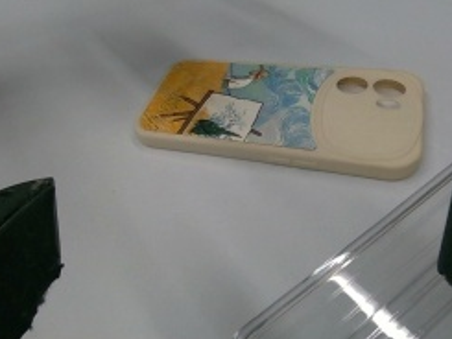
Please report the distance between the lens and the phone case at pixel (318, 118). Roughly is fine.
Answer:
23 centimeters
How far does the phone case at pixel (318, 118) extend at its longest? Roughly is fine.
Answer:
16 centimeters
